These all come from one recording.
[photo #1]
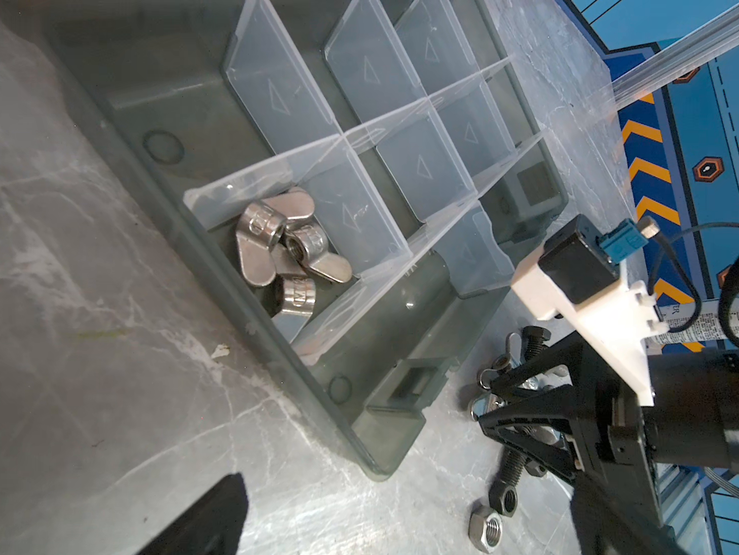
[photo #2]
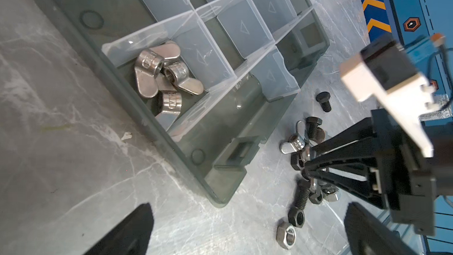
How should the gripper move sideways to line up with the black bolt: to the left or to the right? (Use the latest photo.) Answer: right
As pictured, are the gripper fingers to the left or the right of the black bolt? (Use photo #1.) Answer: left
